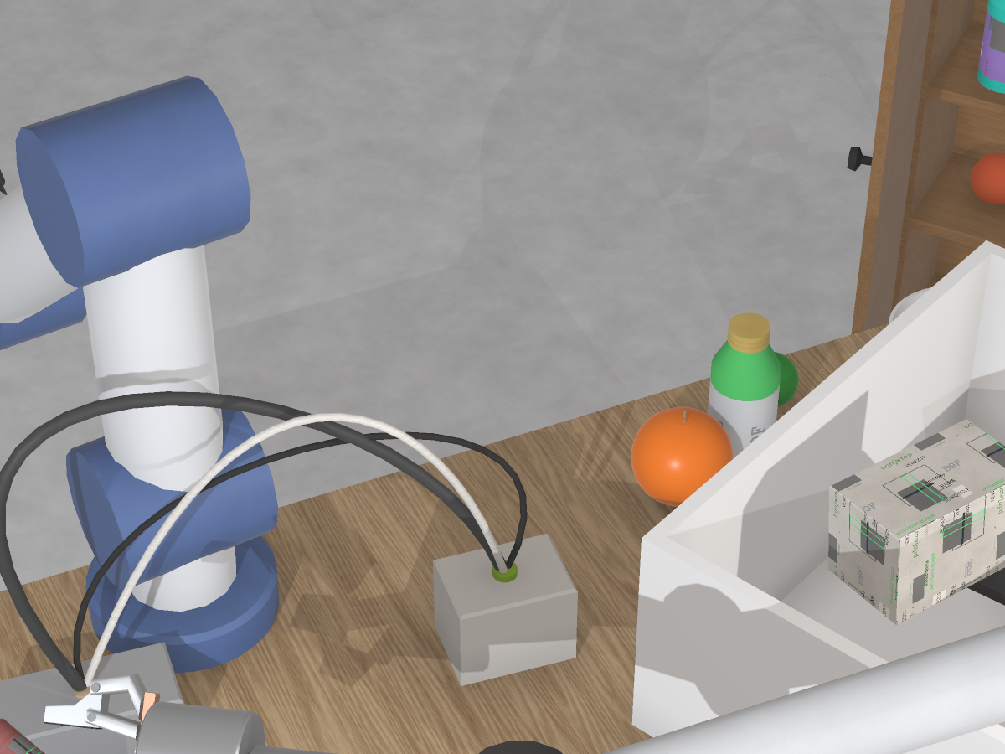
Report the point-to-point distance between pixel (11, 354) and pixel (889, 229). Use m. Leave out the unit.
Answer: 1.17
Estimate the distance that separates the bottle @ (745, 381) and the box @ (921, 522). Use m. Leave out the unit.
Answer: 0.26
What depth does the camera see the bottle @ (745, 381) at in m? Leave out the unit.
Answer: 1.73
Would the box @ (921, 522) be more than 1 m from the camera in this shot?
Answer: Yes.
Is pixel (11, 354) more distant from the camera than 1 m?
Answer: Yes.
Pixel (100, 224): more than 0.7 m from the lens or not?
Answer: Yes.
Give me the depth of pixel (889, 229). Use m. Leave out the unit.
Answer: 2.89
